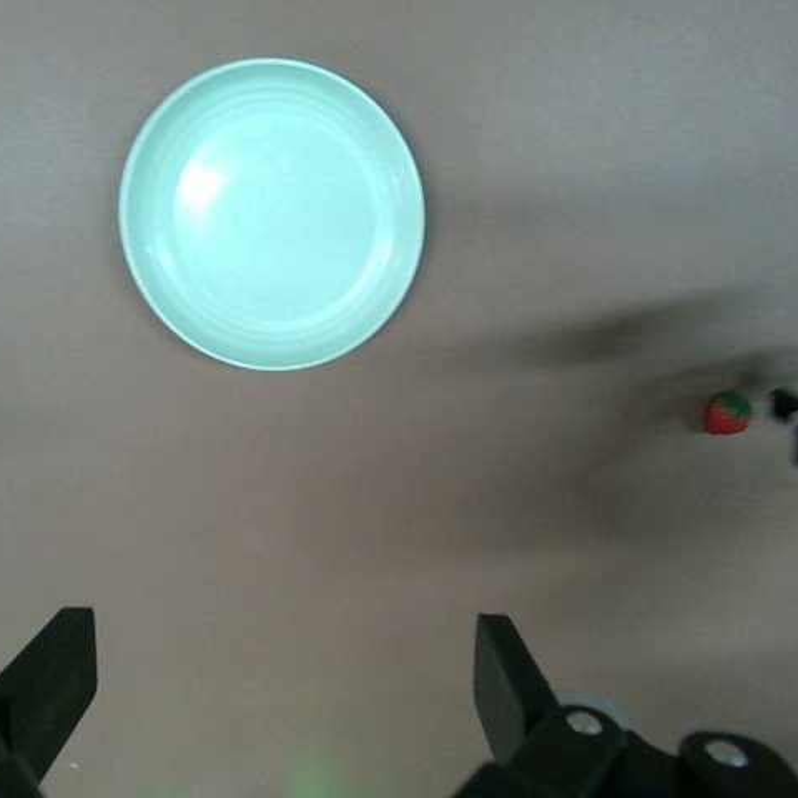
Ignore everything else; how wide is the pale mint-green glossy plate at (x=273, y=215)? Close to 19.8 centimetres.
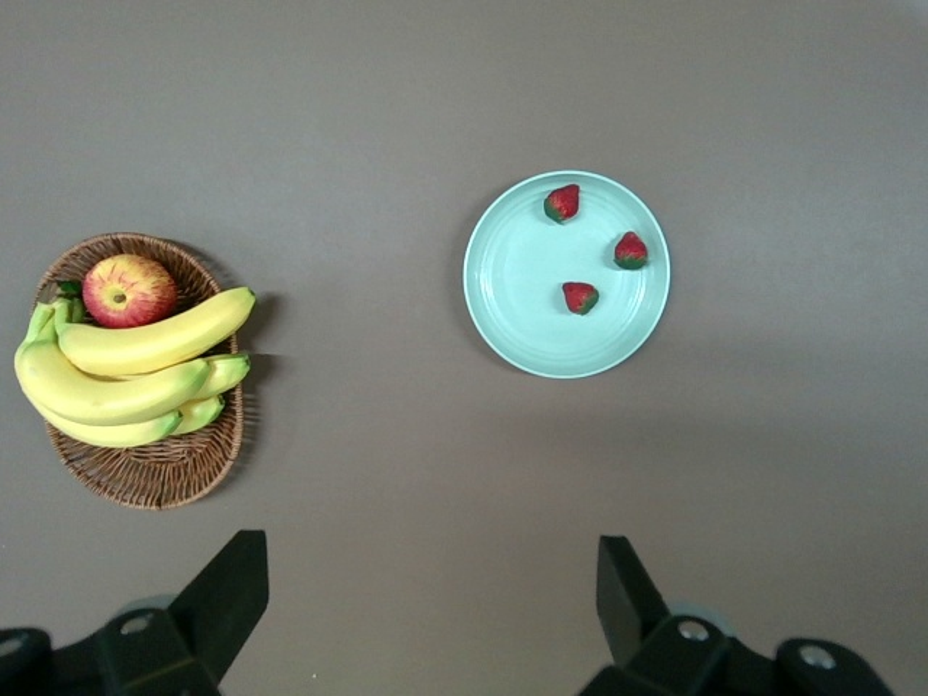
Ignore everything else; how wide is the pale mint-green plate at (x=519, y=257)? Close to 19.7 centimetres.
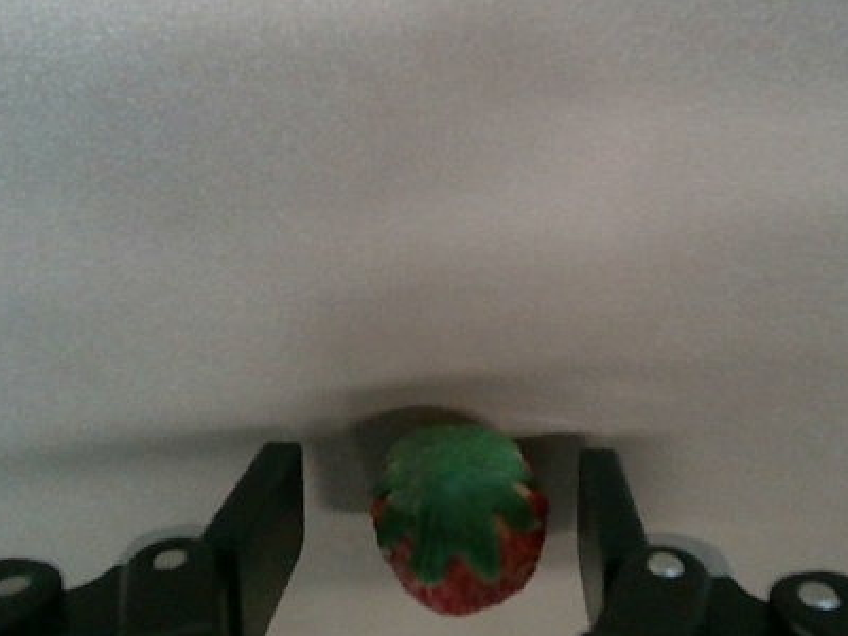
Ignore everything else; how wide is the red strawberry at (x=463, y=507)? Close to 2.8 centimetres.
